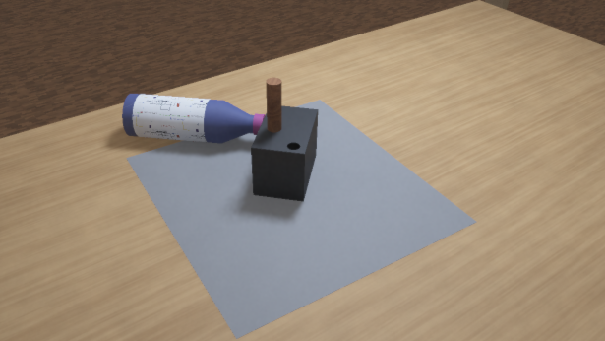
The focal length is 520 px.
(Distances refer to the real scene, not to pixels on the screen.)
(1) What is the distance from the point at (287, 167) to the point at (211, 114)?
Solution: Approximately 0.157m
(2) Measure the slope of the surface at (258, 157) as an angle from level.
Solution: Approximately 90 degrees
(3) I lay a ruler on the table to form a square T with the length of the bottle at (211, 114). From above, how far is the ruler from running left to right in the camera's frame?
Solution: Approximately 84 degrees
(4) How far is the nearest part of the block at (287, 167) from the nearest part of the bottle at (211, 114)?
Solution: Approximately 0.012m
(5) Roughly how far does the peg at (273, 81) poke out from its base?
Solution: Approximately 0.065m
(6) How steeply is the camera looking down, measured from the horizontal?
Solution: Approximately 37 degrees
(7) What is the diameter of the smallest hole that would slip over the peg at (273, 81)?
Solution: Approximately 0.019m
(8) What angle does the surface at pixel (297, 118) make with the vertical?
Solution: Approximately 90 degrees
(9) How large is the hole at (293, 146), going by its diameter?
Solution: Approximately 0.016m
